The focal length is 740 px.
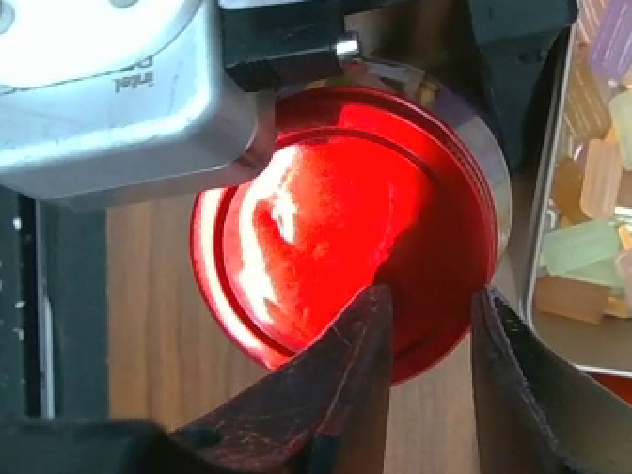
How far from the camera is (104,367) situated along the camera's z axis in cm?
33.3

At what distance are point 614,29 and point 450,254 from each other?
0.130 m

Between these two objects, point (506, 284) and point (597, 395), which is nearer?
point (597, 395)

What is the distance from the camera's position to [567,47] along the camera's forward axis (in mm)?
199

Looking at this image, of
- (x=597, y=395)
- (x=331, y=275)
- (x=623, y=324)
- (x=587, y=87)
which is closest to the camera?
(x=597, y=395)

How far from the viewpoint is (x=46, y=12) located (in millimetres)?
108

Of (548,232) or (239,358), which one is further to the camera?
(239,358)

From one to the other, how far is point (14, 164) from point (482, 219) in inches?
3.53

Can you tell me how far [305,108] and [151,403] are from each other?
0.209m

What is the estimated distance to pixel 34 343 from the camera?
335mm

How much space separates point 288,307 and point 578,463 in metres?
0.111

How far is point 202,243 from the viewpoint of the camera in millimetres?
172

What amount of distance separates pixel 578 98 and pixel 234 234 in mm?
139

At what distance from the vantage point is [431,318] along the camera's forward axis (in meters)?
0.163

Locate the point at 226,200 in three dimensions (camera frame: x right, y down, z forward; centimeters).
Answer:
(-1.9, -0.8, 16.8)

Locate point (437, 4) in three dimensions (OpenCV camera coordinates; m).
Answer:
(0.043, -0.083, 0.258)

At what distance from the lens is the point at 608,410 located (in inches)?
3.21

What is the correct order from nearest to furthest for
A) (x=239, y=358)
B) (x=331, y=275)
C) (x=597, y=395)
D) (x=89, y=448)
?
(x=89, y=448)
(x=597, y=395)
(x=331, y=275)
(x=239, y=358)

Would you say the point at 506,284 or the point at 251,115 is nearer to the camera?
the point at 251,115

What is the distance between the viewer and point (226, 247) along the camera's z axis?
17.2cm

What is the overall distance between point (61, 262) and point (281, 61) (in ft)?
0.795

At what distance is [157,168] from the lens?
116 millimetres

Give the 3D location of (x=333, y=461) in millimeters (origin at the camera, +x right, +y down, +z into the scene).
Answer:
(2, 24, 79)
